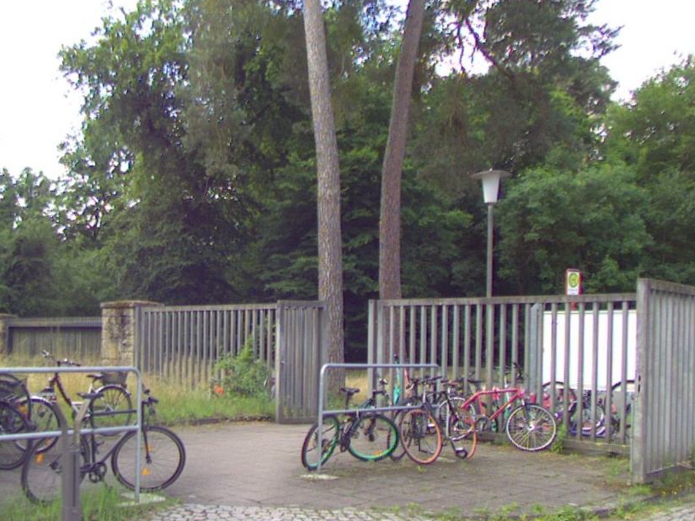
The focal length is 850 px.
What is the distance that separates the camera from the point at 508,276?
174 ft

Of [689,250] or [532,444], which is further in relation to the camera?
[689,250]

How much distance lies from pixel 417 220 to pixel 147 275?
14.1 metres

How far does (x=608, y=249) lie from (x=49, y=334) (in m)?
39.8

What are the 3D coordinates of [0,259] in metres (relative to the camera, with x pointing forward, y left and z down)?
(45.65, 19.61, -0.28)

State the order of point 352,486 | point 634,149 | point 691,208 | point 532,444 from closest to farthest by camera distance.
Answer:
point 352,486 < point 532,444 < point 691,208 < point 634,149

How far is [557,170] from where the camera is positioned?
5007 cm

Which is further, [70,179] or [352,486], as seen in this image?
[70,179]

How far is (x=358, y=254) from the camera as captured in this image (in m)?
41.7

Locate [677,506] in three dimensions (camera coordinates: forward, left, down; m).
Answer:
(9.15, -3.17, 2.37)

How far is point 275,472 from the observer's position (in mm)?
8899

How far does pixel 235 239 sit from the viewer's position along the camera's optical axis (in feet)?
154

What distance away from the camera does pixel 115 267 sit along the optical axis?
4913 cm

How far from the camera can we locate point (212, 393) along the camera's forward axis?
16552 millimetres

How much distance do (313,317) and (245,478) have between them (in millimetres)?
7395

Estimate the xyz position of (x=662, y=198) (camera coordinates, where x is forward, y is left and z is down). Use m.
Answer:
(60.80, -19.36, -3.52)

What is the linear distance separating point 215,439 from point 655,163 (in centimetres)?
5545

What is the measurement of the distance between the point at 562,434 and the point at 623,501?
166 inches

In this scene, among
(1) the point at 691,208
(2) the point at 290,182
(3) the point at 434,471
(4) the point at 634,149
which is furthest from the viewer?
(4) the point at 634,149

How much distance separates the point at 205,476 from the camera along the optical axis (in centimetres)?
832

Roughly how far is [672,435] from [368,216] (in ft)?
116

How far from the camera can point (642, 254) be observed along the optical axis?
53524 millimetres
